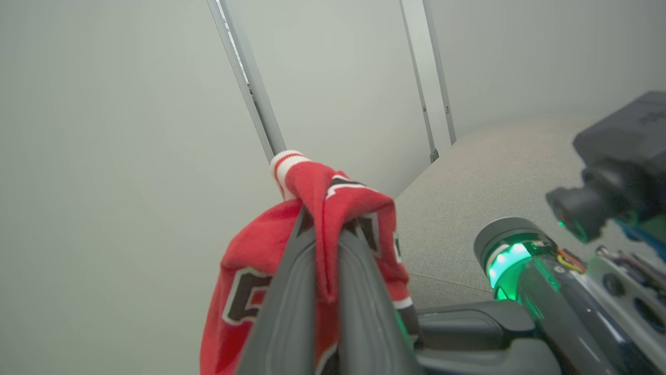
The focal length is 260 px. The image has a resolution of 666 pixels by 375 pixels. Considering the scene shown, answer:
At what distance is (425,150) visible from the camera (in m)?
1.488

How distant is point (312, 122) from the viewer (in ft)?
2.806

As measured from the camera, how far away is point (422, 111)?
1.460 m

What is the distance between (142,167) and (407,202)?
61.2 cm

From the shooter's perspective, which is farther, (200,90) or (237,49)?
(237,49)

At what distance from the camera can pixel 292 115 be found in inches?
31.35

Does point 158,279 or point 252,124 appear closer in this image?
point 158,279

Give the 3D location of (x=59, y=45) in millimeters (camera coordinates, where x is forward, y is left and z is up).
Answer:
(417, 483, 237)

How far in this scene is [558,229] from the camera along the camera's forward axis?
0.395 metres

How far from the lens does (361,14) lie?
3.483 ft

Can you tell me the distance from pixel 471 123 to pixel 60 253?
1437 millimetres

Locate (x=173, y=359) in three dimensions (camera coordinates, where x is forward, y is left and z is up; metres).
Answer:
(0.534, 0.348, -0.393)

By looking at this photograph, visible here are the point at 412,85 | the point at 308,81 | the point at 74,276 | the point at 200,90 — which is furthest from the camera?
the point at 412,85

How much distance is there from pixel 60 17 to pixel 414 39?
126.2cm

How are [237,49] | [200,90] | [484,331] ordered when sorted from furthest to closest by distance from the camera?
[237,49], [200,90], [484,331]

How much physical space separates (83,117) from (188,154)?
0.191 meters

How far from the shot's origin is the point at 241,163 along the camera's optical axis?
670 mm

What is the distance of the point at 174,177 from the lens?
21.78 inches

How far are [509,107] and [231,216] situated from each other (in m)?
1.169

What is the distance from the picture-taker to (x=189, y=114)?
0.579 meters

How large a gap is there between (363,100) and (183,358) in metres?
1.011

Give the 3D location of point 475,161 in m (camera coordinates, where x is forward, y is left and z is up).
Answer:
(0.761, -0.430, 0.054)
